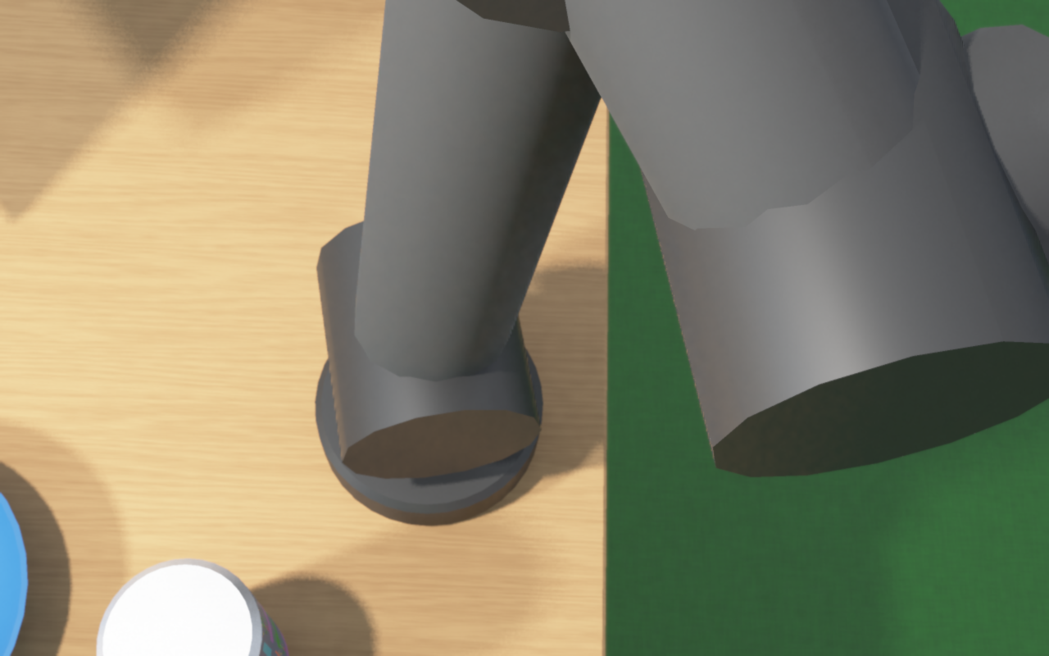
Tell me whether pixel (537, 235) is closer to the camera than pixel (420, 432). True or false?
true
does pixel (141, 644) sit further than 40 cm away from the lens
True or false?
true
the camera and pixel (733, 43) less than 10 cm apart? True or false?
false
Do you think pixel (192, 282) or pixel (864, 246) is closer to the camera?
pixel (864, 246)
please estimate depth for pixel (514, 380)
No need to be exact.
58 cm
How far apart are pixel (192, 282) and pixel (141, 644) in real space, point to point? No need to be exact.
26 cm
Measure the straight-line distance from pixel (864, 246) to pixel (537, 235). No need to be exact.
19 cm
